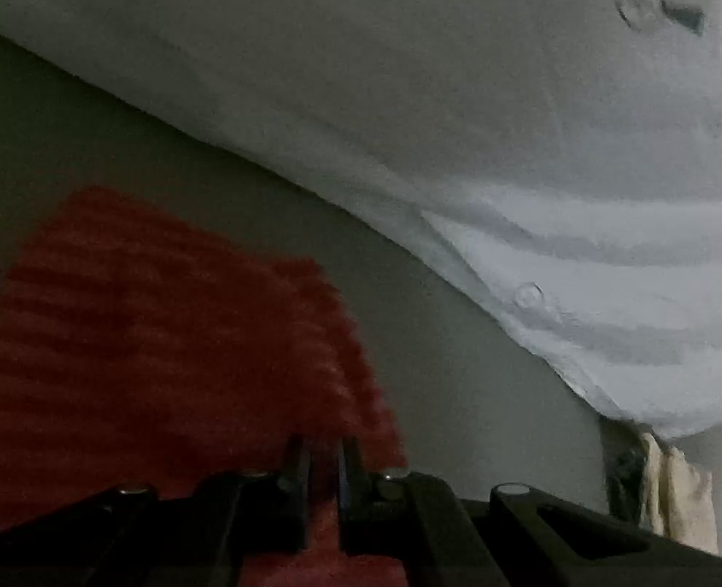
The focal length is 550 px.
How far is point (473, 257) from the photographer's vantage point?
1.523ft

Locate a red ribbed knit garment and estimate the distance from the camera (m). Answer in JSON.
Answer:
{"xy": [152, 345], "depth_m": 0.250}

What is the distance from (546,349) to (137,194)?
0.427 meters

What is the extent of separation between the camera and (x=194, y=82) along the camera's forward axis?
0.313 meters

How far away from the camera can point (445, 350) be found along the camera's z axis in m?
0.453

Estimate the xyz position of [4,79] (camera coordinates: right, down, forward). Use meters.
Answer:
(-0.219, -0.137, 0.269)

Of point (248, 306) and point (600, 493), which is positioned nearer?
point (248, 306)

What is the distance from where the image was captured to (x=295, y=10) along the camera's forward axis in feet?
0.853

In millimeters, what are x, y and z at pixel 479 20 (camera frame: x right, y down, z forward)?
(62, -141, 254)

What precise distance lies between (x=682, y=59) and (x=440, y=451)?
0.315m

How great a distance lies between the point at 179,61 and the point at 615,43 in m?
0.251

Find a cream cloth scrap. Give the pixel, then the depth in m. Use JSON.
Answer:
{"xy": [678, 491], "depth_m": 0.526}

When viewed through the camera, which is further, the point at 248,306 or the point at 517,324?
the point at 517,324

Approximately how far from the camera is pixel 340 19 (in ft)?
0.861

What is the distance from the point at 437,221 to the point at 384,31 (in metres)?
0.189

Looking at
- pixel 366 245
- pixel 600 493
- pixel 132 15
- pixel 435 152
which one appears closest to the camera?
pixel 132 15

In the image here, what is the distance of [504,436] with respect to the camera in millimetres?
463

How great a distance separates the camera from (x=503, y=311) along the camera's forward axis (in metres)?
0.517

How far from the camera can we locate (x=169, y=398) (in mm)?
245
